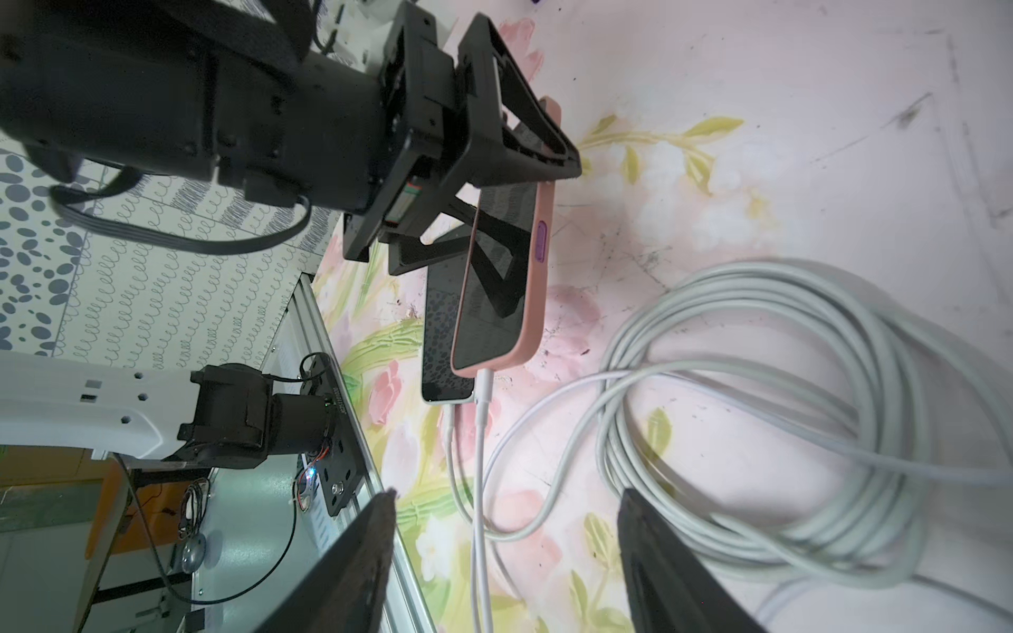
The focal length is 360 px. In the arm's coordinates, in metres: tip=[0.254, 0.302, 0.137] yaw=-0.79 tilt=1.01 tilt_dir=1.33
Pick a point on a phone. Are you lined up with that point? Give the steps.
Phone: at (487, 328)
Where the gripper would land if it went straight down: (657, 481)
Gap right in the image ≈ -0.049 m
Gap up in the image ≈ 0.068 m
Image right, in the arm's axes = (cos(yaw), sin(yaw)) = (cos(-0.79), sin(-0.79)) = (0.704, -0.710)
Image up, in the arm's axes = (-sin(yaw), cos(yaw)) = (0.710, 0.704)
Move = gap right × image right + gap up × image up = -0.049 × (0.704, -0.710) + 0.068 × (0.710, 0.704) = (0.014, 0.083) m
Goal = tip + move = (0.254, 0.302) + (0.014, 0.083) = (0.268, 0.385) m
Length of the move = √(0.014² + 0.083²) = 0.084 m
Lined up (within 0.02 m)? 0.084 ≥ 0.02, so no
